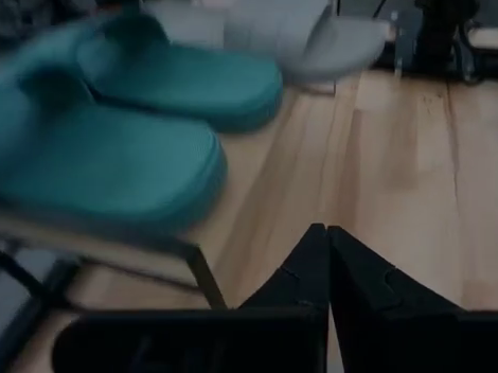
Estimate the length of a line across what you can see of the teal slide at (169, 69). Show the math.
Physical size ~ 16.2 cm
Endpoints: (73, 44), (281, 98)
Size in the image = sqrt((281 - 73)**2 + (98 - 44)**2) = 215 px
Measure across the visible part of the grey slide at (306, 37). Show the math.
Physical size ~ 20.9 cm
Endpoints: (170, 37), (385, 37)
Size in the image = 385 - 170 = 215 px
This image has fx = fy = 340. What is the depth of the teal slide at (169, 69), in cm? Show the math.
Depth = focal length * physical size / size in the image = 340 * 16.2 / 215 = 25.6 cm
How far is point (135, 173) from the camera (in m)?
0.207
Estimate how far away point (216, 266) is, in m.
0.200
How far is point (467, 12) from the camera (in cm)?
51.1
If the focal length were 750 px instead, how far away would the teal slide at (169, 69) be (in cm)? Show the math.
Depth = focal length * physical size / size in the image = 750 * 16.2 / 215 = 56.5 cm
